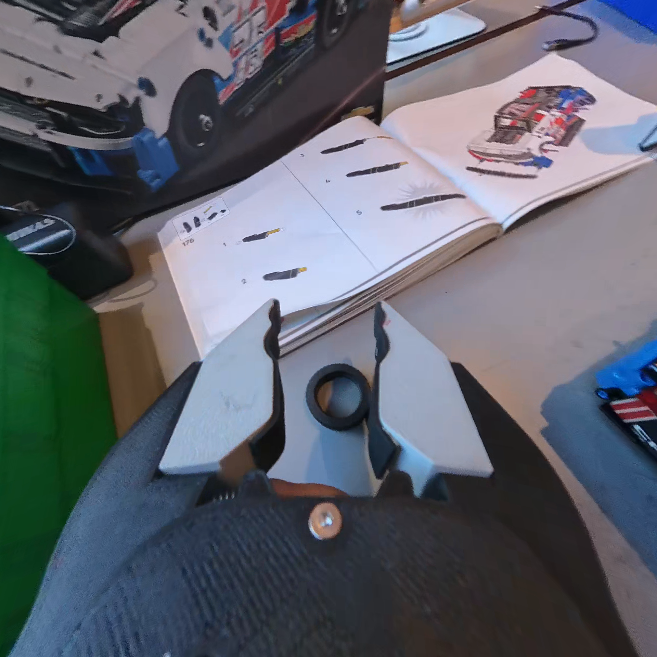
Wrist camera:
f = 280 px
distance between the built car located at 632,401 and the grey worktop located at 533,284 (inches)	4
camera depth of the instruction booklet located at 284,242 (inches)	9
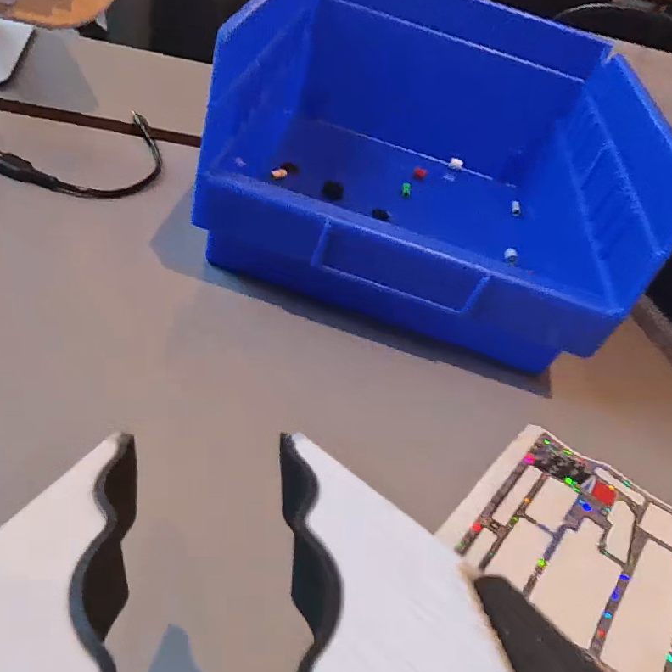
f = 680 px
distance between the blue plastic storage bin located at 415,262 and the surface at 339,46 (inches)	11
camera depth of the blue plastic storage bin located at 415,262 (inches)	14
